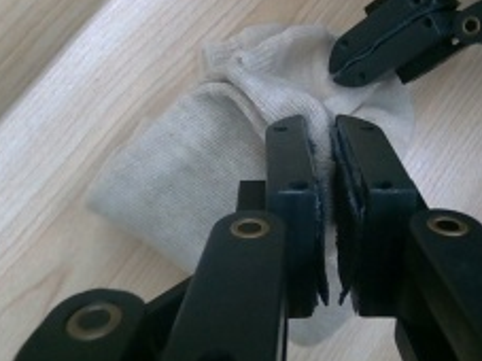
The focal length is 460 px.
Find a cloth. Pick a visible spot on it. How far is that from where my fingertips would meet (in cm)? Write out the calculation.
Where the fingertips would meet: at (325, 194), depth ≈ 11.4 cm
Cloth: at (162, 192), depth ≈ 12.9 cm
Forward = object depth - fingertip depth = 12.9 - 11.4 = 1.5 cm
Right of the fingertips ≈ -4.4 cm
Down from the fingertips ≈ 0.0 cm
Straight-line distance = √(forward² + right² + down²) = √(1.5² + (-4.4)² + 0.0²) = 4.6 cm
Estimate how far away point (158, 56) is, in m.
0.155
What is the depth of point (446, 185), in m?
0.177
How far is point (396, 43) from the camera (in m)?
0.135
